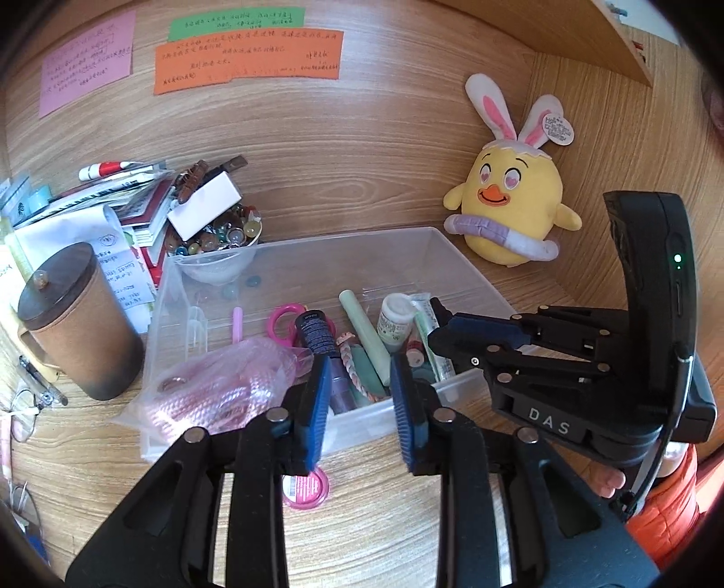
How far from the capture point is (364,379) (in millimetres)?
197

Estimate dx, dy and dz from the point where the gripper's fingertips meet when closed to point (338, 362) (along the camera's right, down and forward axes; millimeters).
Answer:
(-17, 16, 67)

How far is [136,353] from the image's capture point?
184mm

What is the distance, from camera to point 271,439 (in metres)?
0.066

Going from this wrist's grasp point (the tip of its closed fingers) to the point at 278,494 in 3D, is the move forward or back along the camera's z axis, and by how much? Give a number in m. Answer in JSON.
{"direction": "back", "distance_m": 0.080}

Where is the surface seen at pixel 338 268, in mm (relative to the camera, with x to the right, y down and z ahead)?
(-23, -23, 263)

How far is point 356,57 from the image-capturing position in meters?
0.232

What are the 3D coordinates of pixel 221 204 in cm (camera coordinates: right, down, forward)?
(-13.2, -8.3, 23.0)

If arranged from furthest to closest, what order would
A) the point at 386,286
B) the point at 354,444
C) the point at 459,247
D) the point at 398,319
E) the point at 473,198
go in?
the point at 459,247
the point at 473,198
the point at 386,286
the point at 398,319
the point at 354,444

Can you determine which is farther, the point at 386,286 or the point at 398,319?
the point at 386,286

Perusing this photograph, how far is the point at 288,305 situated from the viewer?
0.259m

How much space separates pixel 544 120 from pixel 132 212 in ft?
1.631

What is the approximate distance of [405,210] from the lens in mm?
408

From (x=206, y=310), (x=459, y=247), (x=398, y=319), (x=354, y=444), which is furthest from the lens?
(x=459, y=247)

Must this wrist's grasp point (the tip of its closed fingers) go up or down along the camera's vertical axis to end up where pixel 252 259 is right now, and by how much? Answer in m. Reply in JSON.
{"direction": "up", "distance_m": 0.062}

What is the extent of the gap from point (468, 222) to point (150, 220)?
34.4cm

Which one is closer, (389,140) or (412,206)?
(389,140)

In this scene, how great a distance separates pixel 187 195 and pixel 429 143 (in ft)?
1.025

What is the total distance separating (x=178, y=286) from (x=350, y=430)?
17.7cm

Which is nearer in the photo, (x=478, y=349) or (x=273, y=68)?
(x=478, y=349)

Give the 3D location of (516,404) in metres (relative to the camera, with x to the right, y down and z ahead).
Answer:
(0.066, 0.047, 0.098)

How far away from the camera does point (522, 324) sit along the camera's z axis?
158 mm

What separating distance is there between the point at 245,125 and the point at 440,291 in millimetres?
279

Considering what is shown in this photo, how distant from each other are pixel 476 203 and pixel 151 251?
0.380m

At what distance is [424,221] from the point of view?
0.436 meters

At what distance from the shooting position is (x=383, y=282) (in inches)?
11.82

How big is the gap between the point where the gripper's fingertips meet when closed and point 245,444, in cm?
7.5
